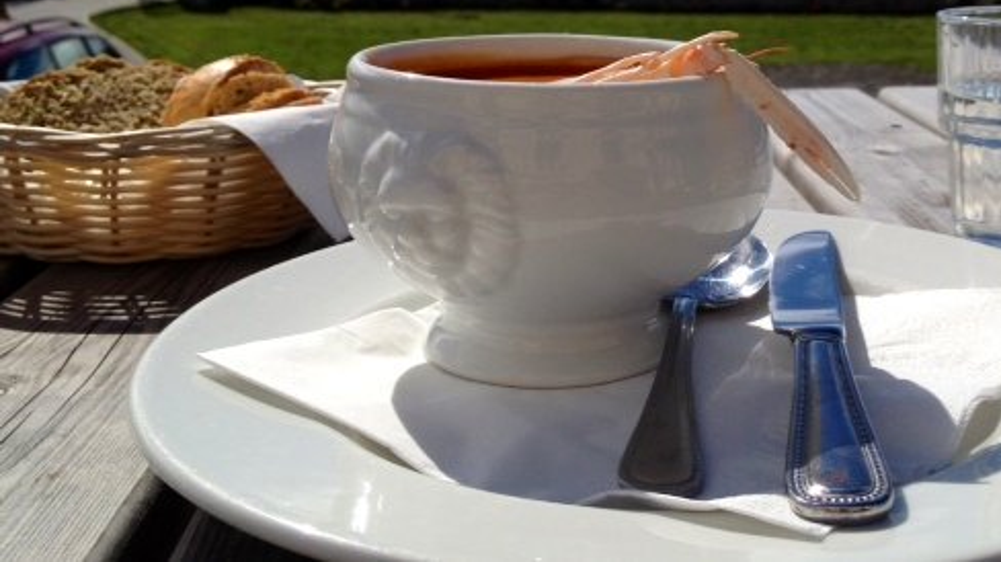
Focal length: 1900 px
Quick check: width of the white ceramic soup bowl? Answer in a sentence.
From the image, the width of the white ceramic soup bowl is estimated at 118 millimeters.
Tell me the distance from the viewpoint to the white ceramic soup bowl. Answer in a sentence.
The white ceramic soup bowl appears at a camera distance of 520 millimeters.
